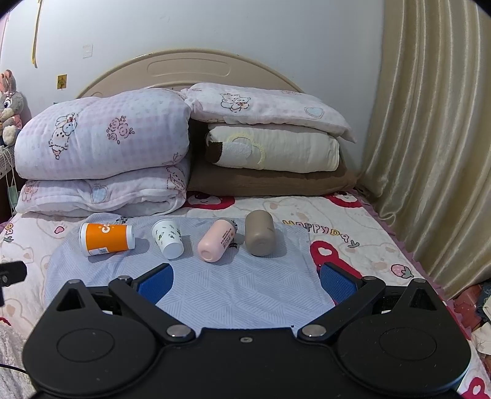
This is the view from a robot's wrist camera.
Q1. Width across the pink tumbler at (220, 234), please.
A1. Just about 2.4 in.

Q2. the patterned bedsheet at (346, 237) vs the pink tumbler at (220, 234), which is further away
A2. The patterned bedsheet is more distant.

